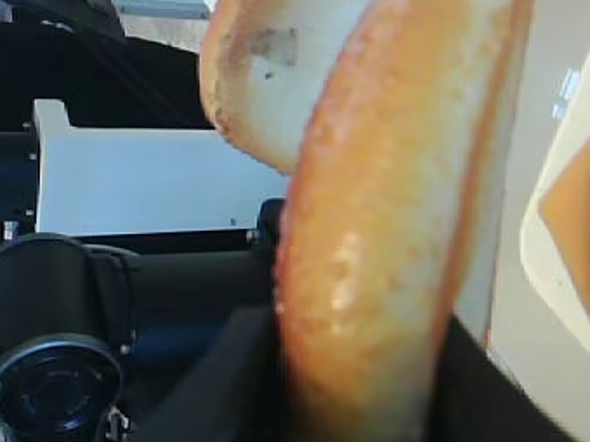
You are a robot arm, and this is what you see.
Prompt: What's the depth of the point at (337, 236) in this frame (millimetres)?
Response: ~98 mm.

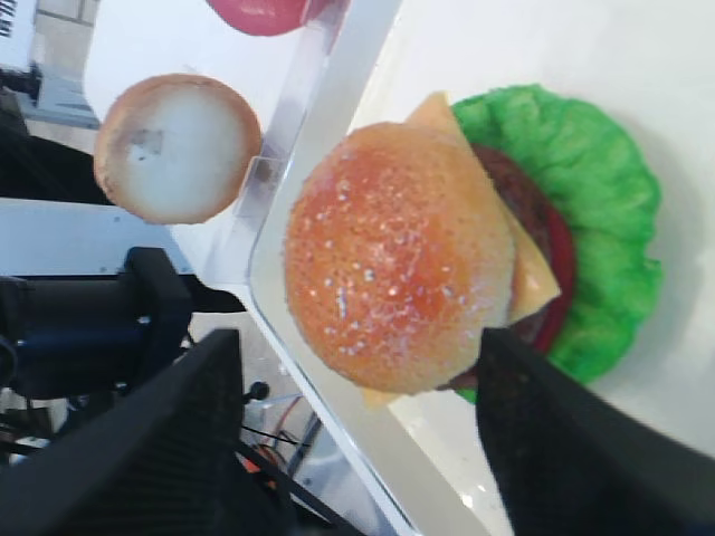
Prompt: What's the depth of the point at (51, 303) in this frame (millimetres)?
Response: ~424 mm.

